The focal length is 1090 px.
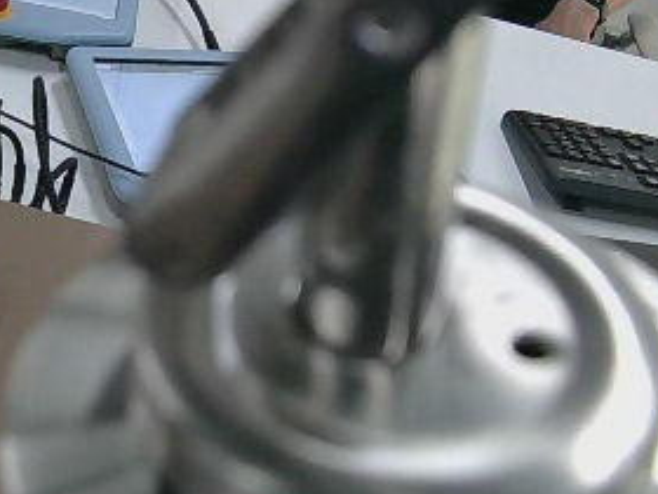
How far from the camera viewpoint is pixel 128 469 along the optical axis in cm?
12.6

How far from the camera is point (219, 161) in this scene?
4.42 inches

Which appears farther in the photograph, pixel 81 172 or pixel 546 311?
pixel 81 172

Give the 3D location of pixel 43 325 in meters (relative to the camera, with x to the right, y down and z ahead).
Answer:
(-0.043, 0.012, 0.159)

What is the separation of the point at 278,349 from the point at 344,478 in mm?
19

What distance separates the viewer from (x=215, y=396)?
0.124 meters

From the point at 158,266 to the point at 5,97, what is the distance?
30.67 inches

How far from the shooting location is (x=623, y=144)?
3.464 feet

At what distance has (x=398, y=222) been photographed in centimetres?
11.6

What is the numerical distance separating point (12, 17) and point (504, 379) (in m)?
0.852

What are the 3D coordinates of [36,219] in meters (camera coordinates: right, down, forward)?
(-0.161, -0.015, 0.586)

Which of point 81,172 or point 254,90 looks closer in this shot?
point 254,90

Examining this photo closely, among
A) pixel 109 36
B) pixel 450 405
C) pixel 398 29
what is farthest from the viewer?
pixel 109 36

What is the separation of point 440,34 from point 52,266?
19.02 inches

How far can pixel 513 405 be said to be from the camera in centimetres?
12.4

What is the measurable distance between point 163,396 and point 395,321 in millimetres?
28

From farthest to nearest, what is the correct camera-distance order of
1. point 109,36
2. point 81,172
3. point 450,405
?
point 109,36 → point 81,172 → point 450,405

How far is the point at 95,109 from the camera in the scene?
830 millimetres

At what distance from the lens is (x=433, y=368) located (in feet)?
0.417

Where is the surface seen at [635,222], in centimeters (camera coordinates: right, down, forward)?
(26.4, -2.2, 98.0)

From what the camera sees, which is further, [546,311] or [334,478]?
[546,311]

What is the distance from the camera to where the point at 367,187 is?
0.374 feet
